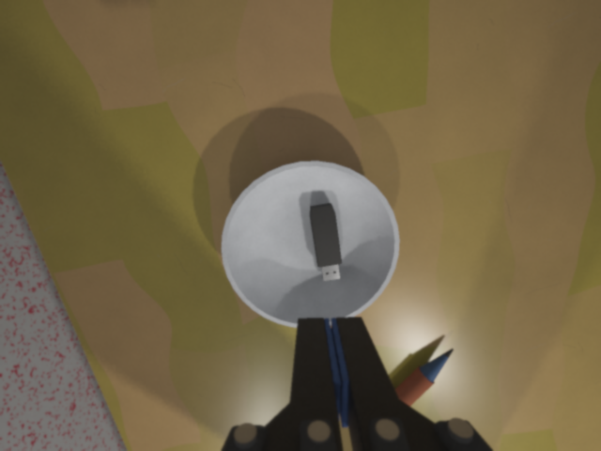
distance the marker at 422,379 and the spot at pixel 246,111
About 238 millimeters.
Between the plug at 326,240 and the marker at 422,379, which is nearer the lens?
The plug.
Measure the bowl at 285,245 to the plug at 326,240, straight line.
About 30 millimeters.
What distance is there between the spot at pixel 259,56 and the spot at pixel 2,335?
About 617 millimeters.
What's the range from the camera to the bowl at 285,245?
About 213 millimeters.
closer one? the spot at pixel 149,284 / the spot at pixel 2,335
The spot at pixel 149,284.
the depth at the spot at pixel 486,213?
About 216 millimeters.
